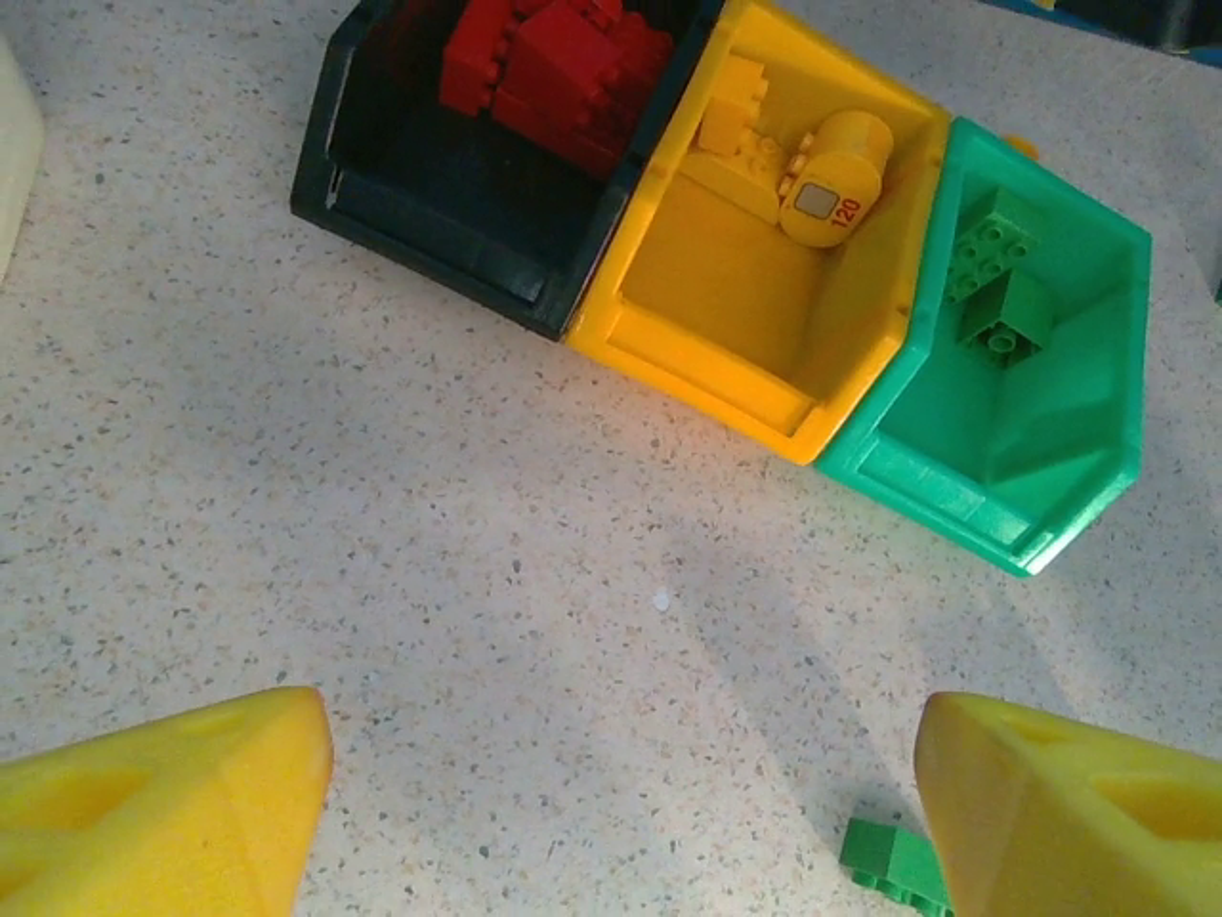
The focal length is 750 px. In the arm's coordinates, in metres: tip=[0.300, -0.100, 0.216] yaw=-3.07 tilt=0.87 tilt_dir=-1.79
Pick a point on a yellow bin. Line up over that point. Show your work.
Yellow bin: at (737, 308)
Where the gripper would land: (446, 730)
Error right in the picture ≈ 0.127 m
Error up in the picture ≈ 0.198 m
Picture right, in the arm's axes = (cos(yaw), sin(yaw)) = (cos(-3.07), sin(-3.07)) = (-0.997, -0.072)
Picture up, in the arm's axes = (-sin(yaw), cos(yaw)) = (0.072, -0.997)
Move = error right × picture right + error up × picture up = 0.127 × (-0.997, -0.072) + 0.198 × (0.072, -0.997) = (-0.112, -0.207) m
Goal = tip + move = (0.300, -0.100) + (-0.112, -0.207) = (0.188, -0.307) m
Distance to move = √((-0.112)² + (-0.207)²) = 0.235 m
Lined up to begin with (within 0.02 m)? 0.235 ≥ 0.02, so no
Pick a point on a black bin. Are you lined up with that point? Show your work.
Black bin: at (430, 213)
Where the gripper would land: (446, 730)
Error right in the picture ≈ -0.026 m
Error up in the picture ≈ 0.191 m
Picture right, in the arm's axes = (cos(yaw), sin(yaw)) = (cos(-3.07), sin(-3.07)) = (-0.997, -0.072)
Picture up, in the arm's axes = (-sin(yaw), cos(yaw)) = (0.072, -0.997)
Move = error right × picture right + error up × picture up = -0.026 × (-0.997, -0.072) + 0.191 × (0.072, -0.997) = (0.040, -0.189) m
Goal = tip + move = (0.300, -0.100) + (0.040, -0.189) = (0.340, -0.289) m
Distance to move = √(0.040² + (-0.189)²) = 0.193 m
Lined up (within 0.02 m)? 0.193 ≥ 0.02, so no
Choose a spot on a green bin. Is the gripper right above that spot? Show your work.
Green bin: at (1032, 459)
Where the gripper would land: (446, 730)
Error right in the picture ≈ 0.268 m
Error up in the picture ≈ 0.125 m
Picture right, in the arm's axes = (cos(yaw), sin(yaw)) = (cos(-3.07), sin(-3.07)) = (-0.997, -0.072)
Picture up, in the arm's axes = (-sin(yaw), cos(yaw)) = (0.072, -0.997)
Move = error right × picture right + error up × picture up = 0.268 × (-0.997, -0.072) + 0.125 × (0.072, -0.997) = (-0.258, -0.144) m
Goal = tip + move = (0.300, -0.100) + (-0.258, -0.144) = (0.042, -0.244) m
Distance to move = √((-0.258)² + (-0.144)²) = 0.295 m
Lined up (within 0.02 m)? 0.295 ≥ 0.02, so no
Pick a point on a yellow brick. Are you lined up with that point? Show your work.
Yellow brick: at (732, 119)
Where the gripper would land: (446, 730)
Error right in the picture ≈ 0.106 m
Error up in the picture ≈ 0.272 m
Picture right, in the arm's axes = (cos(yaw), sin(yaw)) = (cos(-3.07), sin(-3.07)) = (-0.997, -0.072)
Picture up, in the arm's axes = (-sin(yaw), cos(yaw)) = (0.072, -0.997)
Move = error right × picture right + error up × picture up = 0.106 × (-0.997, -0.072) + 0.272 × (0.072, -0.997) = (-0.086, -0.279) m
Goal = tip + move = (0.300, -0.100) + (-0.086, -0.279) = (0.214, -0.379) m
Distance to move = √((-0.086)² + (-0.279)²) = 0.292 m
Lined up (within 0.02 m)? 0.292 ≥ 0.02, so no
